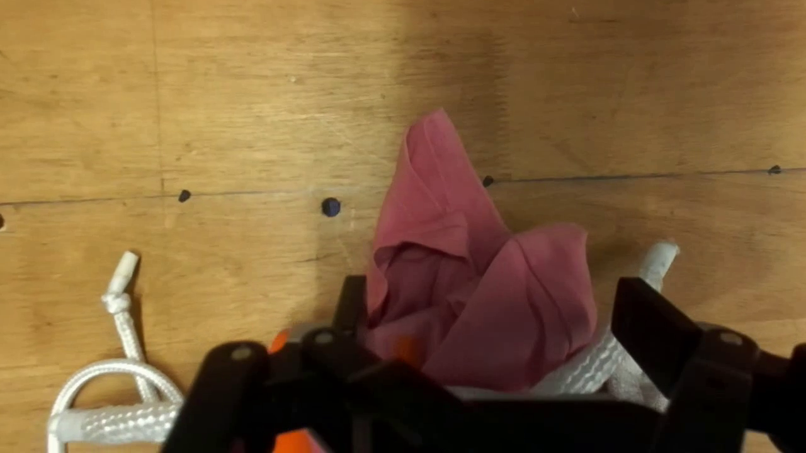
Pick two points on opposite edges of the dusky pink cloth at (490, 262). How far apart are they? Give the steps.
True size: about 9.5 cm
Opposite edges: (376, 226), (592, 295)
Size in pixels = sqrt((592 - 376)^2 + (295 - 226)^2) = 227 px
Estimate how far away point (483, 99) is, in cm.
22.5
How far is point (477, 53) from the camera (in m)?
0.225
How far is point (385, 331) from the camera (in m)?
0.179
